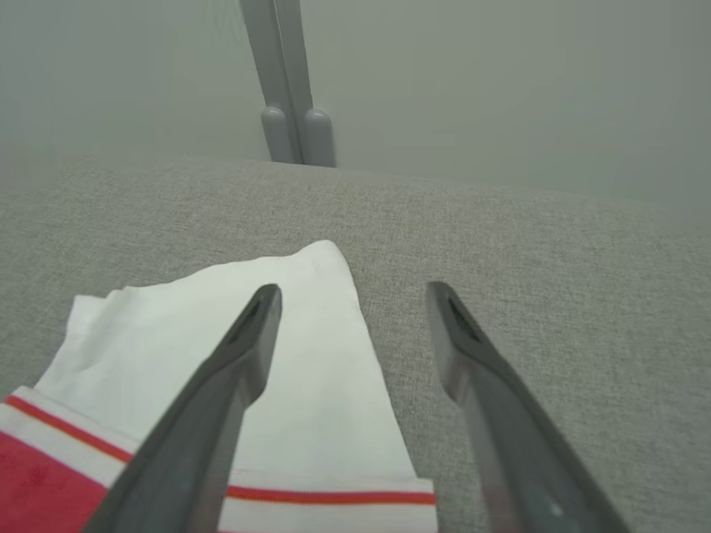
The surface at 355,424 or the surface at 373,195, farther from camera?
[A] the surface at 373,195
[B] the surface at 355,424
A
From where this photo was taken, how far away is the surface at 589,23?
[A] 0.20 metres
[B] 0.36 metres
B
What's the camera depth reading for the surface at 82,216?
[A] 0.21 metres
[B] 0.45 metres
A
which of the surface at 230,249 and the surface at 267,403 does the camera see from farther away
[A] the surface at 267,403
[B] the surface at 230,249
B
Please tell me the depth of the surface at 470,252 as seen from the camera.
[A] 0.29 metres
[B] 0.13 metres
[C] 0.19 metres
C
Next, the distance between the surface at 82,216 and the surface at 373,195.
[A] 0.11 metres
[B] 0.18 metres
B
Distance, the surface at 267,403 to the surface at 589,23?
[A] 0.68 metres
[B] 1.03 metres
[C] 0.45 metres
C
